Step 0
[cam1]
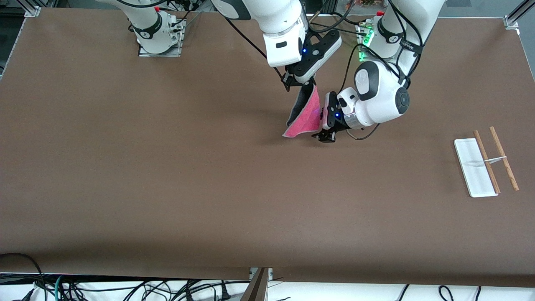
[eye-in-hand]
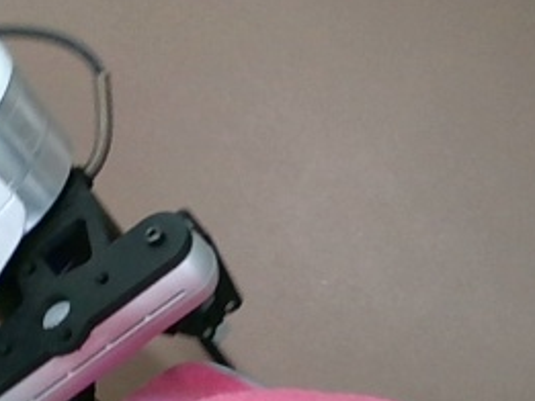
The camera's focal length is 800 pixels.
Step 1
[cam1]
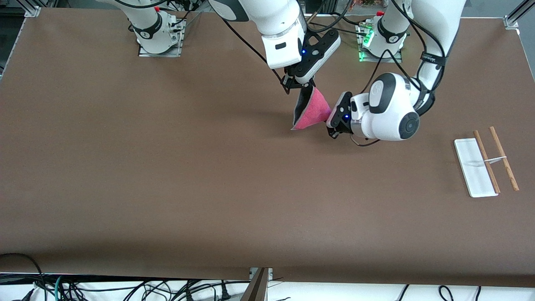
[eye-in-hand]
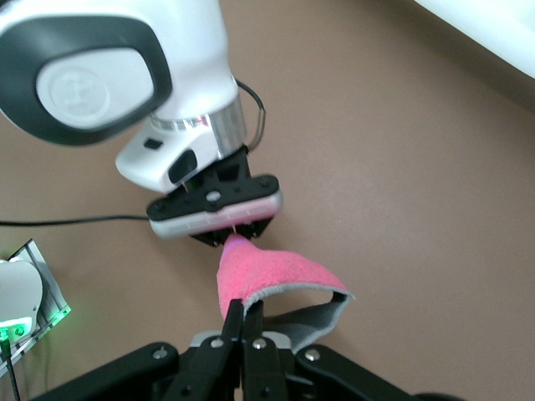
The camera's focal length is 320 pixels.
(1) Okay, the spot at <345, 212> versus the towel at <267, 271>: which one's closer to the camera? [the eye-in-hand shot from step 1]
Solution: I'd say the towel at <267, 271>.
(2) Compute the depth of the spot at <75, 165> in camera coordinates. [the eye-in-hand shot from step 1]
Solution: Maybe 73.4 centimeters.
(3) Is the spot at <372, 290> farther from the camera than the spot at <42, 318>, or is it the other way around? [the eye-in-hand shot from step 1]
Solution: It's the spot at <42, 318>.
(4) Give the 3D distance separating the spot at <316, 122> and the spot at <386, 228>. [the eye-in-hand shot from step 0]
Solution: About 9.6 centimeters apart.
